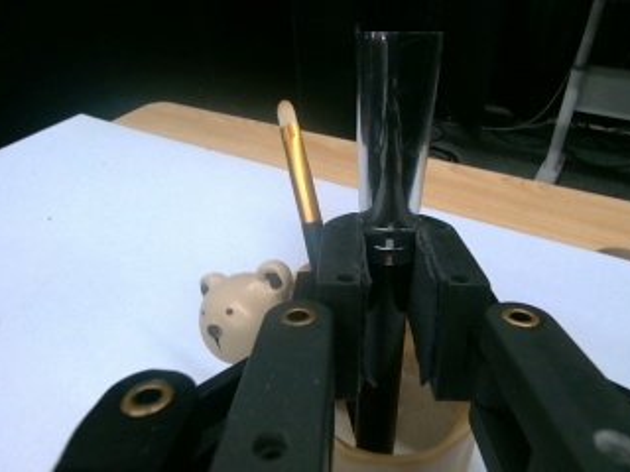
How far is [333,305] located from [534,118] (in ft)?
6.27

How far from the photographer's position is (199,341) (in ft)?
0.77

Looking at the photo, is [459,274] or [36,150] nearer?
[459,274]

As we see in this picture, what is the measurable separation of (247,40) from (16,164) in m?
1.14

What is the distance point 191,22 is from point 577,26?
1.29m

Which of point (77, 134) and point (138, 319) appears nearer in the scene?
point (138, 319)

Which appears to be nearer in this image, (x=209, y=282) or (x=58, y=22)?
(x=209, y=282)

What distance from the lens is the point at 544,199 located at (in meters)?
0.33

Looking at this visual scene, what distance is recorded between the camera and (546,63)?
5.095ft

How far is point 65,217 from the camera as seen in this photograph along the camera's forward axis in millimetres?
341

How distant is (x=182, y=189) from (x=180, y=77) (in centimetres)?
101.2

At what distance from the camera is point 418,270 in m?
0.09

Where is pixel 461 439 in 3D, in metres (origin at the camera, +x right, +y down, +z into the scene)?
(0.032, 0.044, 0.089)

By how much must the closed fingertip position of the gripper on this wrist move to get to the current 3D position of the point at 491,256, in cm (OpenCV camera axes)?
(9.1, 0.4, 14.3)

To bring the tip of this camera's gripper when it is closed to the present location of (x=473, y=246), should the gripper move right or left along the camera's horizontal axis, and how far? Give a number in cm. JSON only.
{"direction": "right", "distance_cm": 8.3}

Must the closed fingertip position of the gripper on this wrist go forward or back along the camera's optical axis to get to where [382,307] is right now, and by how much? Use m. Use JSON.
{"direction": "back", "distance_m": 0.017}

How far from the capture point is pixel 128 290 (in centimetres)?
27.1

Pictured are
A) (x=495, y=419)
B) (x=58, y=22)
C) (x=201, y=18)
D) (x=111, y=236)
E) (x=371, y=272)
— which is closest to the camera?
(x=495, y=419)

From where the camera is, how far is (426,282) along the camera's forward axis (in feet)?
0.27

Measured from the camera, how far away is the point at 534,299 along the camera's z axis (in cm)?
22.5

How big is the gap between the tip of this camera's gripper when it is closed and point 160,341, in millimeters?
168

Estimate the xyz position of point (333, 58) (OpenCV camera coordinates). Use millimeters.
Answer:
(64, -586, 1403)

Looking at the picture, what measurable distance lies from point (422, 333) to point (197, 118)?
481mm

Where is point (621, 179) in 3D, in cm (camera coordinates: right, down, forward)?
(112.3, -20.6, 147.9)

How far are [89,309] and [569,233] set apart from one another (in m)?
0.32

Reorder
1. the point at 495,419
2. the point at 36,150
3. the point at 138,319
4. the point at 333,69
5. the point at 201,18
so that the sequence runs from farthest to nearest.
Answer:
the point at 333,69
the point at 201,18
the point at 36,150
the point at 138,319
the point at 495,419

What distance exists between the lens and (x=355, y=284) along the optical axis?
0.241 feet
